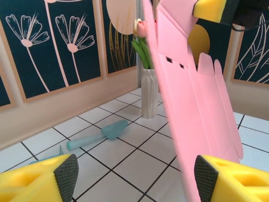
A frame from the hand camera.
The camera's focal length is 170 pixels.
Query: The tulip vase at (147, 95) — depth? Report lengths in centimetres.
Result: 57.3 centimetres
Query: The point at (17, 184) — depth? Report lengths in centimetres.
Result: 6.9 centimetres
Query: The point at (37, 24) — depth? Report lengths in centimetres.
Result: 49.8 centimetres
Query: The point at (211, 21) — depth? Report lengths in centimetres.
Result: 64.3 centimetres
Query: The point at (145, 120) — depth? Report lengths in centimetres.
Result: 59.9 centimetres
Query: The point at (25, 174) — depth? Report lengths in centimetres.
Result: 7.1 centimetres
